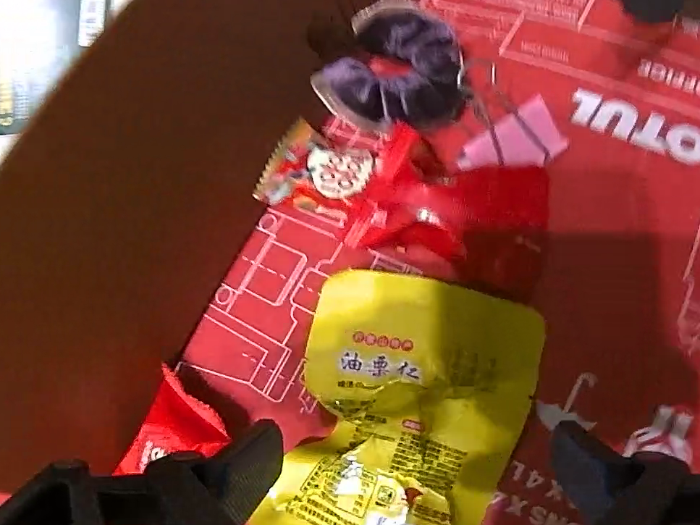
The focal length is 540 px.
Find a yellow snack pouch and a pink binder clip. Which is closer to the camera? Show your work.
Yellow snack pouch: at (420, 416), depth: about 17.5 cm
Pink binder clip: at (512, 141), depth: about 20.5 cm
Depths: 17.5 < 20.5
Closer to the camera: yellow snack pouch
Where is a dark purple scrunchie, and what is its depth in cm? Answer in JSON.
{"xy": [396, 68], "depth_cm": 21.6}
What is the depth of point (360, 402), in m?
0.176
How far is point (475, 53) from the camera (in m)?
0.247
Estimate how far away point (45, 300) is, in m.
0.143
